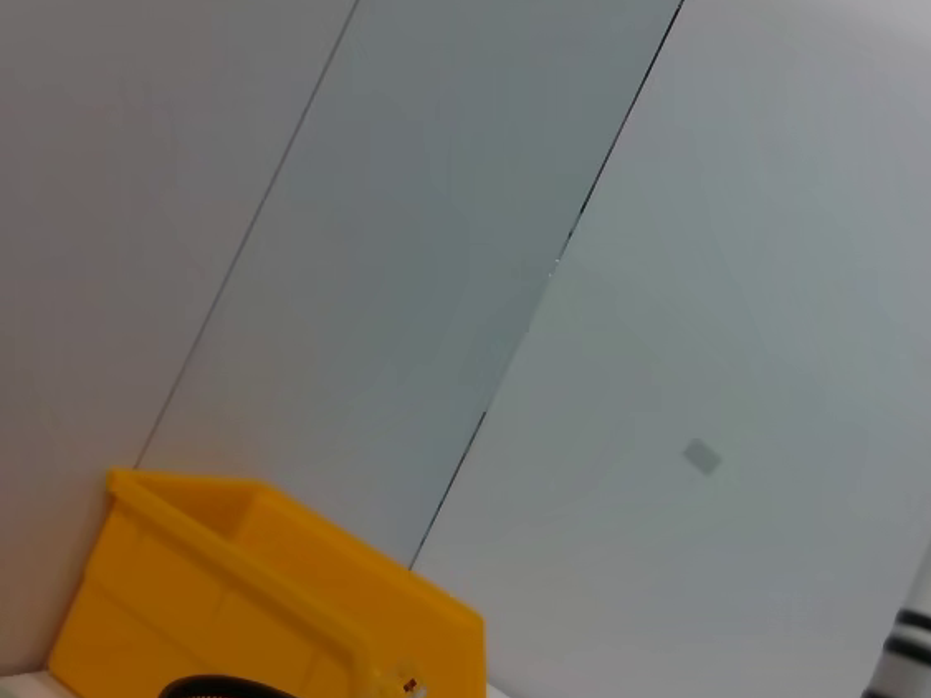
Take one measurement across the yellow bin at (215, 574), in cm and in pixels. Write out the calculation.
Physical size ≈ 22.5 cm
Edges: (75, 602), (482, 625)
Apparent size = √((482 − 75)² + (625 − 602)²) = 408 px
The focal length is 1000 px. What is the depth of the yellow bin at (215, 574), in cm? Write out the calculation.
Distance = focal length × physical size / apparent size = 1000 × 22.5 / 408 = 55.1 cm
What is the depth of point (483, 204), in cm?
77.7
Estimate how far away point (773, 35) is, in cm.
90.8
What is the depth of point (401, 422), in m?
0.80
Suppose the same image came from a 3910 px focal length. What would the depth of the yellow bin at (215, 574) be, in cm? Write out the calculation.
Distance = focal length × physical size / apparent size = 3910 × 22.5 / 408 = 215.6 cm
